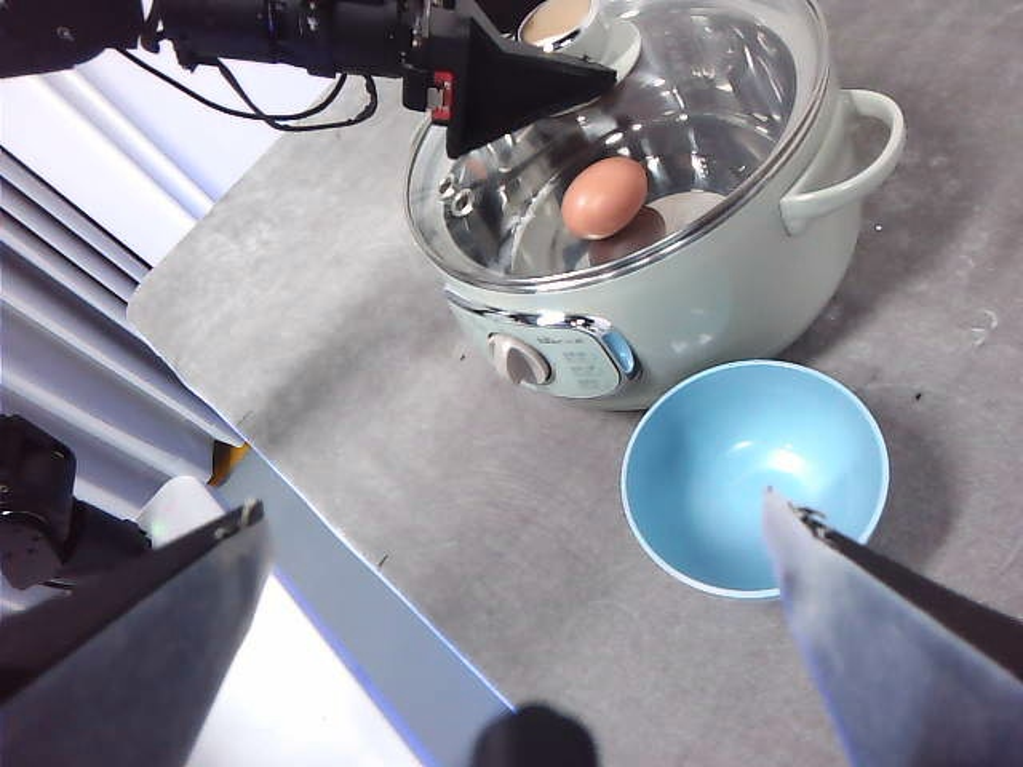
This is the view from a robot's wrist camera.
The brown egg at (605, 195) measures 59 mm across.
